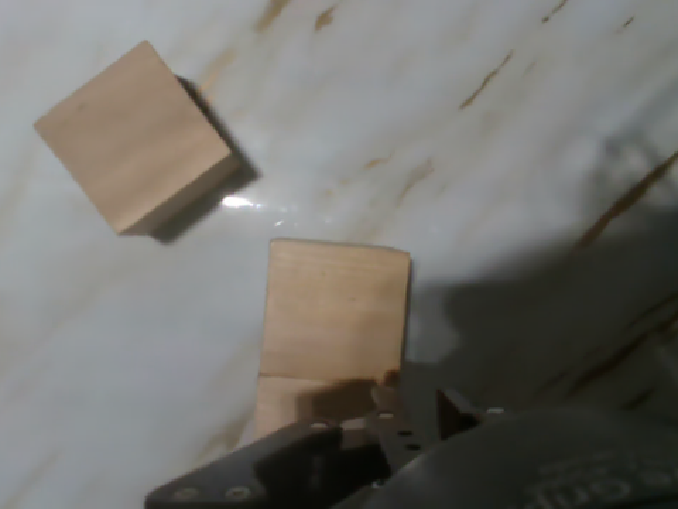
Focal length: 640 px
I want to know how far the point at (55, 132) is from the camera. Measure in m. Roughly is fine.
0.26 m
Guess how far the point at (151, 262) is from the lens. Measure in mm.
326 mm
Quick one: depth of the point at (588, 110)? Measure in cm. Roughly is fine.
34 cm
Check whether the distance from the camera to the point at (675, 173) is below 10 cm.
no
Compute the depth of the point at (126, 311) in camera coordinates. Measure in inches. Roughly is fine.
13 in
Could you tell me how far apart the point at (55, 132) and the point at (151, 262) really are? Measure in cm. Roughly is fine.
9 cm
